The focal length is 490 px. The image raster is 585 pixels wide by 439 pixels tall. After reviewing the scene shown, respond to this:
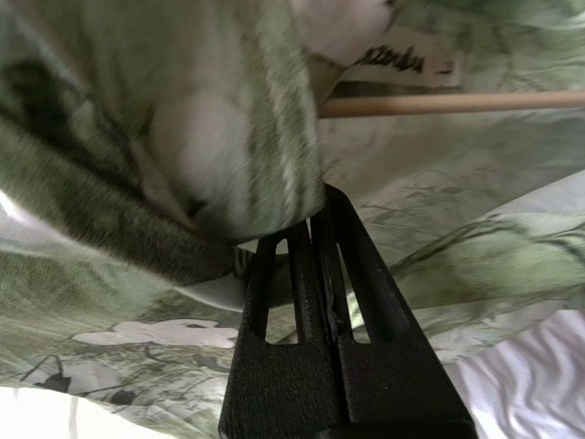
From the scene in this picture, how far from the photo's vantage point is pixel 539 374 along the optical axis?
2.001 ft

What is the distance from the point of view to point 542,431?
57.7 cm

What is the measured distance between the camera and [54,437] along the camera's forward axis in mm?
494

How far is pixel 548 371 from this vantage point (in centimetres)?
61.4
